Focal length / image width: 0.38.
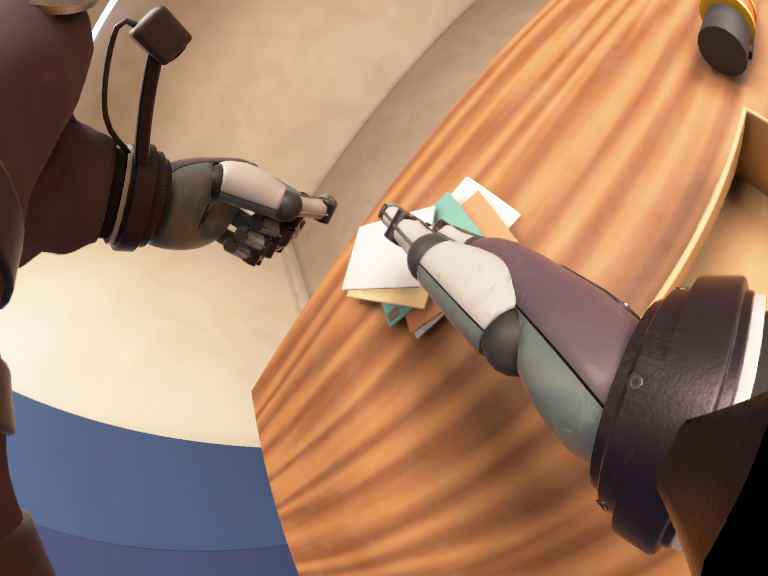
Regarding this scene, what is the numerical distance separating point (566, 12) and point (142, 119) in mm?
539

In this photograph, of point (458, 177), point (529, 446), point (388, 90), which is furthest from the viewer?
point (388, 90)

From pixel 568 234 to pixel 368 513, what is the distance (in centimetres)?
33.4

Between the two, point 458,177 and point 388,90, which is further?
point 388,90

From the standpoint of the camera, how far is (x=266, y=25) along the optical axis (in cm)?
158.8

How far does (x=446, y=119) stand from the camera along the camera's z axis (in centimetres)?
36.4

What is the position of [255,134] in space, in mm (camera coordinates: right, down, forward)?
(-1117, -1334, 2162)

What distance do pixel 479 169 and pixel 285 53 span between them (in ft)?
8.346

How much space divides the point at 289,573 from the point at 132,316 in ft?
3.837

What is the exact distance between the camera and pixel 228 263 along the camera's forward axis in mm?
1821

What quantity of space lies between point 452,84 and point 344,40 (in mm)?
1109

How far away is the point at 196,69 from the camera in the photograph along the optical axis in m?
1.579

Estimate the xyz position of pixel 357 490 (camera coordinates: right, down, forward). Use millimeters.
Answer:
(-30, 225, 275)

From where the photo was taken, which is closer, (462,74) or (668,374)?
(668,374)

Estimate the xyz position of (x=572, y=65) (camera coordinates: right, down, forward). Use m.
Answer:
(0.224, -0.264, 0.229)

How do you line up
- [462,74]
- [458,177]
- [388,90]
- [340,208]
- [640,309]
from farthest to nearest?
[388,90]
[340,208]
[462,74]
[458,177]
[640,309]

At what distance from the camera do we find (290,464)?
377 mm

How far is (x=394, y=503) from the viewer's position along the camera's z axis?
9.35 inches

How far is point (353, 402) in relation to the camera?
0.325 metres

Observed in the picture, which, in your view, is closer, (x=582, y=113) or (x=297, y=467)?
(x=582, y=113)

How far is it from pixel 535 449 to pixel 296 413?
341 millimetres

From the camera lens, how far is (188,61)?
1.502 meters

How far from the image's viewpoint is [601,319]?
0.056 meters
